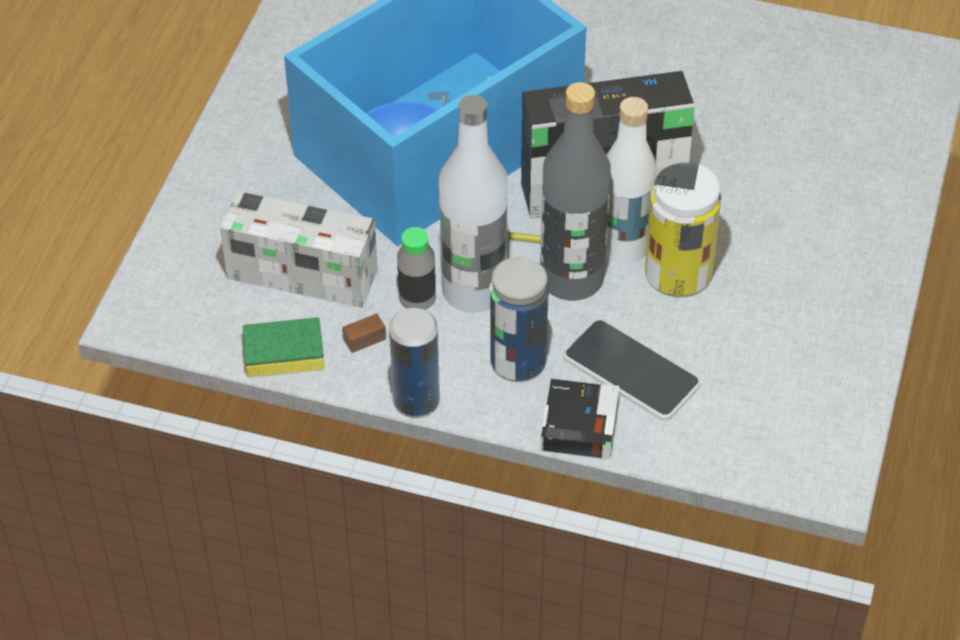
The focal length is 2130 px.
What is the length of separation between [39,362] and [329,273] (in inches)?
43.05

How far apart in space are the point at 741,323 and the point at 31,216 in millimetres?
1561

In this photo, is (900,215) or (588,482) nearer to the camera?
(900,215)

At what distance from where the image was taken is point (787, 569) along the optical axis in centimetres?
179.0

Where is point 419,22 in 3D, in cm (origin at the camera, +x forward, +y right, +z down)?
(262.5, -7.5, -36.6)

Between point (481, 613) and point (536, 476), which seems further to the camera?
point (536, 476)

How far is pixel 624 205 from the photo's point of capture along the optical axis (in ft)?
8.007

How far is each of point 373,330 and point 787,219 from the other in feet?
1.730

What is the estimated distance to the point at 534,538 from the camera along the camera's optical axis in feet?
6.036

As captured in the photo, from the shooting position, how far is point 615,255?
8.236 ft

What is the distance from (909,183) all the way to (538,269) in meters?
0.551

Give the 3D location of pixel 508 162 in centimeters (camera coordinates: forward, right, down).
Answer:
(259.3, 3.5, -19.2)

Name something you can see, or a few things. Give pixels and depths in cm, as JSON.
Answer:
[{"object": "box", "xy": [300, 248], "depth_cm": 242.4}, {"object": "can", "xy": [414, 362], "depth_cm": 229.6}]

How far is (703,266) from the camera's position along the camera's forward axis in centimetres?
245.2

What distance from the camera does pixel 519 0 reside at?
2596 mm

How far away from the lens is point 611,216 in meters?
2.464

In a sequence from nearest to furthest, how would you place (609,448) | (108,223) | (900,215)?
(609,448)
(900,215)
(108,223)

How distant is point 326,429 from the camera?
10.852 feet
